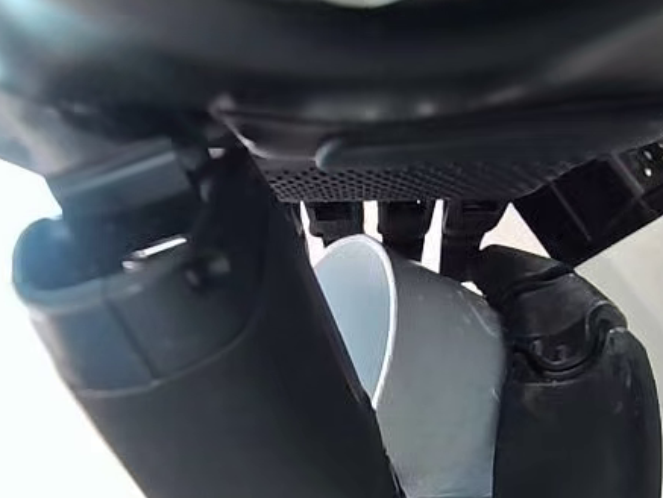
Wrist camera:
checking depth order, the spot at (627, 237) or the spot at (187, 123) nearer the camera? the spot at (187, 123)
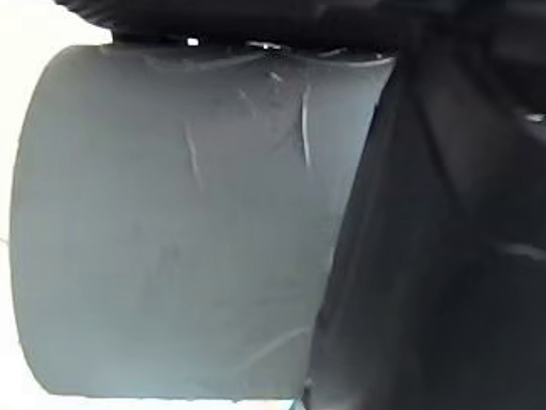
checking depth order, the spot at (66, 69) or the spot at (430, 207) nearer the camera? the spot at (430, 207)
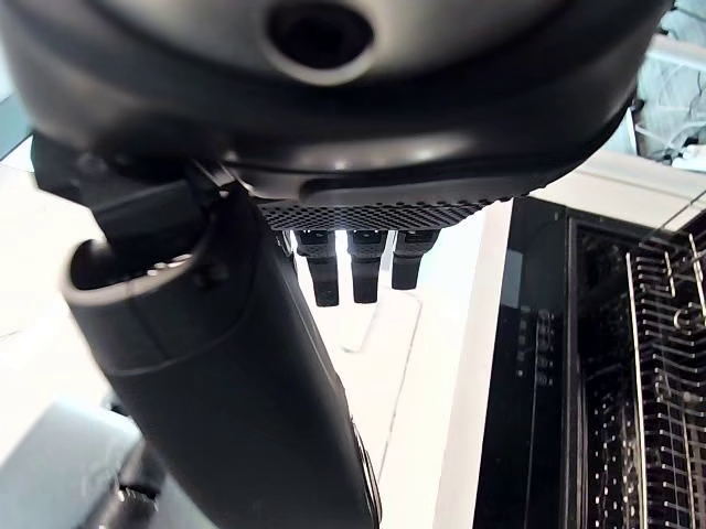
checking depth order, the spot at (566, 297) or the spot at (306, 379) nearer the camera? the spot at (306, 379)
